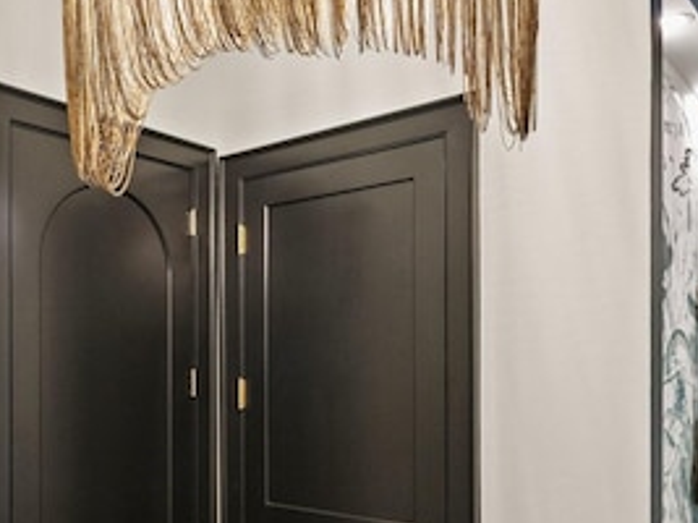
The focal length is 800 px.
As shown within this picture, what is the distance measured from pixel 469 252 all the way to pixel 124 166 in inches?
46.5

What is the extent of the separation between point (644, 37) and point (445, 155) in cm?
59

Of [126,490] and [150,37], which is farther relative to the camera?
[126,490]

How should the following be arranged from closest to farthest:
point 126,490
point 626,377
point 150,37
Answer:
point 150,37 → point 626,377 → point 126,490

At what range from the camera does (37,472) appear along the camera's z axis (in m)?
2.28

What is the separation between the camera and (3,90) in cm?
232

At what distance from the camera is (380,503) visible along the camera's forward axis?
2.53 meters

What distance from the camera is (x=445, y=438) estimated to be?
95.2 inches

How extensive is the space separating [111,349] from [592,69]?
5.39ft

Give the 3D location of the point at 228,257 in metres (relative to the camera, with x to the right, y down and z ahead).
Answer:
(-0.47, -0.01, 3.00)

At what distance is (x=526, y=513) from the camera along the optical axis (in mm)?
2256

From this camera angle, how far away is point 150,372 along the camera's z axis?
2.70 meters

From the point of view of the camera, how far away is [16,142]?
2352 mm

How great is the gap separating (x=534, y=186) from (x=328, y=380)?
0.90 meters

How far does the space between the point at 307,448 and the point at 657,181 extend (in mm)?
1332

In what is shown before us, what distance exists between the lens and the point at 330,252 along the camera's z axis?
275cm

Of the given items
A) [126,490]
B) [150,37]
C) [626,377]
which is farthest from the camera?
[126,490]

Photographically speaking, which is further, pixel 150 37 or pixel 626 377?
pixel 626 377

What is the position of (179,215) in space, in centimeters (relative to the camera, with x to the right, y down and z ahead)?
(-63, -16, 288)

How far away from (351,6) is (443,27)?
0.54 feet

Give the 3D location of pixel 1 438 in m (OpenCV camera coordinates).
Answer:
(-1.03, 0.52, 2.18)

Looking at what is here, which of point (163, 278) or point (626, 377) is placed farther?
point (163, 278)

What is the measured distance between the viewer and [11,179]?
7.62 feet
